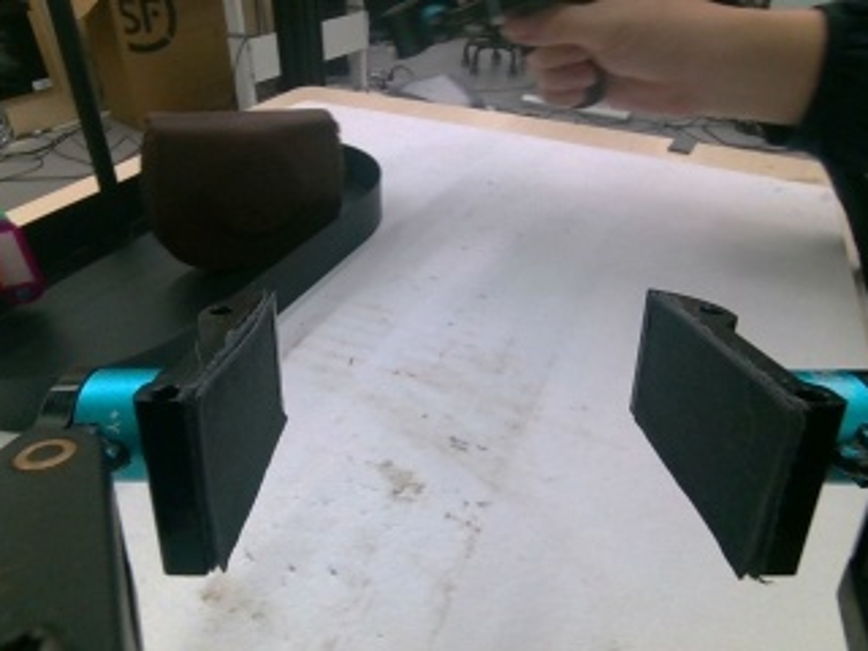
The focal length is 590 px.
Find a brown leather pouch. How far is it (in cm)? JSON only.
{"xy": [240, 174], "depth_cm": 31.6}
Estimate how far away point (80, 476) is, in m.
0.063
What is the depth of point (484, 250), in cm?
37.7
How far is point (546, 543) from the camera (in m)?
0.208
